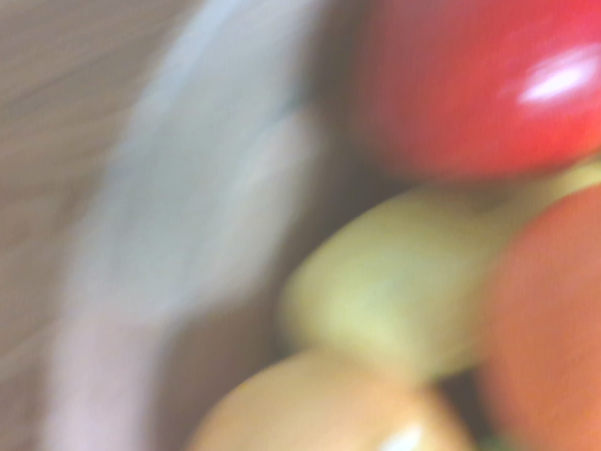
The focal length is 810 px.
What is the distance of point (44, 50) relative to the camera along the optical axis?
337 mm

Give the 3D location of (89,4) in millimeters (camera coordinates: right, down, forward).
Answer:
(-89, -93, 338)

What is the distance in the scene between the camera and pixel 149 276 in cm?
32.2

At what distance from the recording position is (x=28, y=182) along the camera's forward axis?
336mm

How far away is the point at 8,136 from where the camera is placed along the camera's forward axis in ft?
1.106

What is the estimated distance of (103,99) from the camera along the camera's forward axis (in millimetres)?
338

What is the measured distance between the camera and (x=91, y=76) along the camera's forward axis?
0.338 m

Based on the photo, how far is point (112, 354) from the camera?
1.049 ft

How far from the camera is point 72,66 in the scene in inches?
13.31

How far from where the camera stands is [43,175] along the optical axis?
33.7 cm
